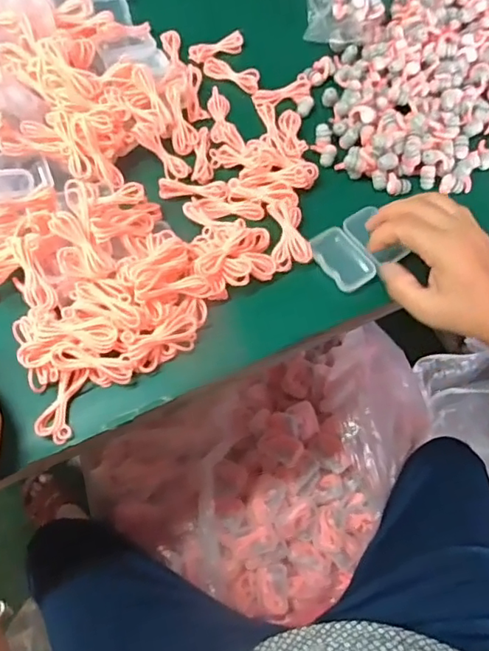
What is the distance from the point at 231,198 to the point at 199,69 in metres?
0.17

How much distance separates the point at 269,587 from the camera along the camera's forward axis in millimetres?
641

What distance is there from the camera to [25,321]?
0.40 m

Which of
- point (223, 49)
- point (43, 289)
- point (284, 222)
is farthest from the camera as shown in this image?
point (223, 49)

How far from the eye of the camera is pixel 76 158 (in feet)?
1.45

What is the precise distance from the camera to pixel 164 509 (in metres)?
0.66

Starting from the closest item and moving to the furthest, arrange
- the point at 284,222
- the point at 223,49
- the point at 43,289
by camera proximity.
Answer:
the point at 43,289 → the point at 284,222 → the point at 223,49

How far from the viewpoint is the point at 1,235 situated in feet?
1.31

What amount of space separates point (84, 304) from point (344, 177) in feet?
0.85

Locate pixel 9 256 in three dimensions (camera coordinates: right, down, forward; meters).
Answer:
(-0.174, -0.051, 0.401)

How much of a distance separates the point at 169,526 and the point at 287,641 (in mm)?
247

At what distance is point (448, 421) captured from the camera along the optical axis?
3.309 feet

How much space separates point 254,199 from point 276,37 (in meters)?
0.21

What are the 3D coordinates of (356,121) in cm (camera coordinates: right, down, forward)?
(10.2, -18.6, 49.5)

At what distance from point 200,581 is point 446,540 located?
0.29 m

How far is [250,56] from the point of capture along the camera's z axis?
1.825 feet

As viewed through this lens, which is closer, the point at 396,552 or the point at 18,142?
the point at 18,142

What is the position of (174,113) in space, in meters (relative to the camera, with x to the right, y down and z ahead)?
(-0.062, -0.187, 0.483)

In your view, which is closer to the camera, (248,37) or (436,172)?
(436,172)

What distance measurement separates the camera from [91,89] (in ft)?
1.54

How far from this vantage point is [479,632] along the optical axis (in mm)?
480

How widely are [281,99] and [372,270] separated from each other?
0.21 m

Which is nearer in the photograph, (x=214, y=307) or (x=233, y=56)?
(x=214, y=307)
